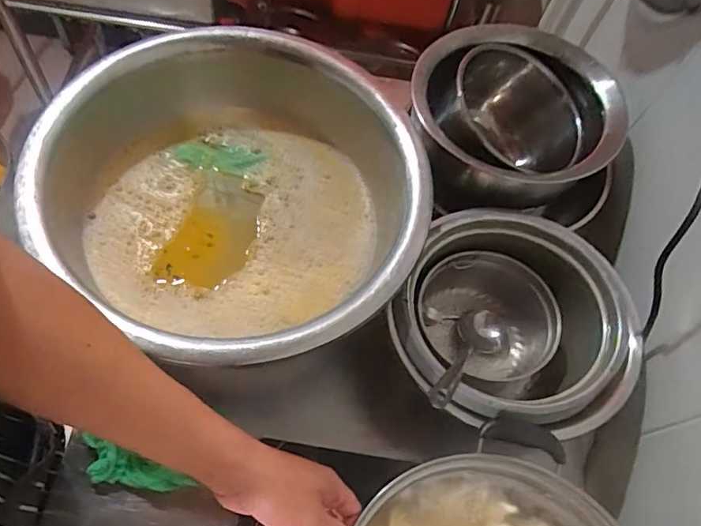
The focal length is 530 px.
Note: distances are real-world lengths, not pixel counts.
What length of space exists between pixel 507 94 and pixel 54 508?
30.26 inches

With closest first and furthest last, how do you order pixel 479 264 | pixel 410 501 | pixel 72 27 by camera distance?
pixel 410 501, pixel 479 264, pixel 72 27

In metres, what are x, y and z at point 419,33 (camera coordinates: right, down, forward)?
(0.169, -0.591, 1.467)

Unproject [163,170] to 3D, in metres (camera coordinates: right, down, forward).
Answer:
(-0.236, -0.116, 0.656)

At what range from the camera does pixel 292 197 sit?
2.236 feet

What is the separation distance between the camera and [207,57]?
26.16 inches

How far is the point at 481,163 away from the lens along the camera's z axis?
65.9 cm

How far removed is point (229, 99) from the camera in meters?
0.70

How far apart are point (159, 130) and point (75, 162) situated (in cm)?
11.4

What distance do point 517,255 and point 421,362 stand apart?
199mm

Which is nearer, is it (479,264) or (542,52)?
(479,264)

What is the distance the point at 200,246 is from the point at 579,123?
0.50 m

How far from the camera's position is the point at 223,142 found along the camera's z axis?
0.70 metres

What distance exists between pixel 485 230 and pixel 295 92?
29.3cm

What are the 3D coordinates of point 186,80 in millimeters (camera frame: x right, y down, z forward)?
(-212, -232, 681)

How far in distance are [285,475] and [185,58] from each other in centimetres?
52.2

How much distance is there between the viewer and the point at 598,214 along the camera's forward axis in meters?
0.73

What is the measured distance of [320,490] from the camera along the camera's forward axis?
0.41 m

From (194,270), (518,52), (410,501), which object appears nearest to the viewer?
(410,501)

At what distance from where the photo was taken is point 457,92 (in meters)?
0.71

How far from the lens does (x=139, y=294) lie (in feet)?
1.90

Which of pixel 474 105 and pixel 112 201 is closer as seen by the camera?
pixel 112 201

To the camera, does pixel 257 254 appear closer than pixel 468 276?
Yes
